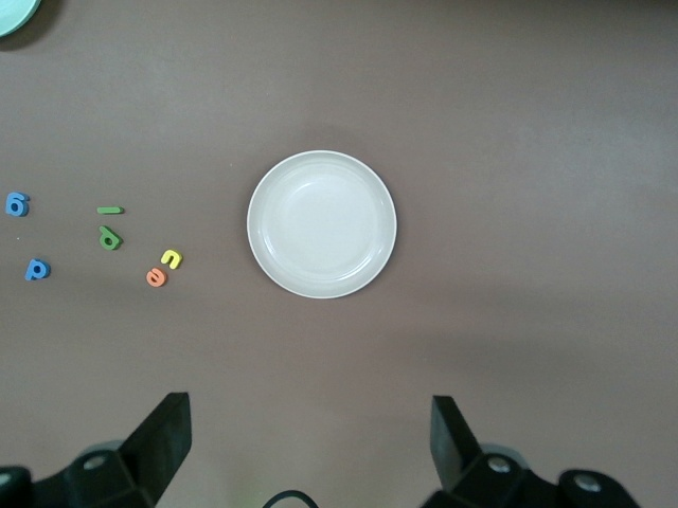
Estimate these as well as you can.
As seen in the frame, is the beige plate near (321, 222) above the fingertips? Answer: yes
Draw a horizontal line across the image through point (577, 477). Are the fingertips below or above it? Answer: above
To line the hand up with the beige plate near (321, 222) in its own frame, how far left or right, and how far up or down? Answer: left by 1.3 centimeters / up by 5.8 centimeters
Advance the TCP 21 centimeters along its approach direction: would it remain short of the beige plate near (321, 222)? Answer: yes
